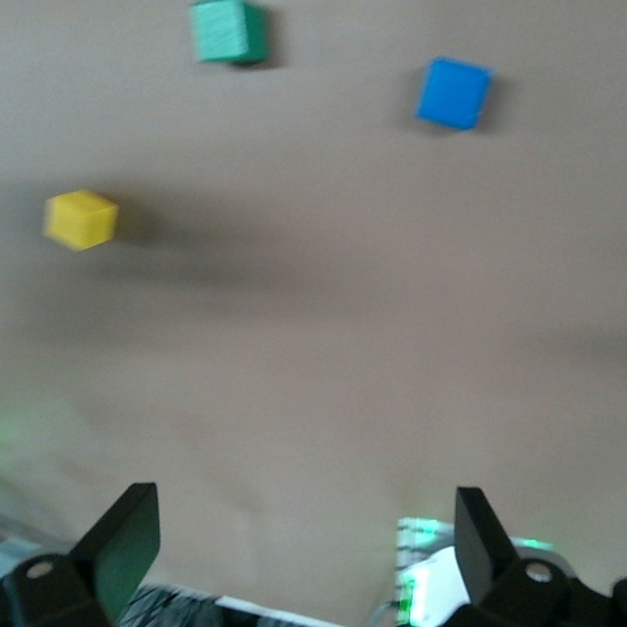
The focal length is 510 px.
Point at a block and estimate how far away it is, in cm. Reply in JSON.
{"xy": [456, 85], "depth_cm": 42.9}
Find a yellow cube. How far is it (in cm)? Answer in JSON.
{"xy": [79, 216], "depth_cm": 58.6}
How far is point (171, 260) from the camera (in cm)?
63.4
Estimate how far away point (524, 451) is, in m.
0.599
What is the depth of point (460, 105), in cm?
43.3
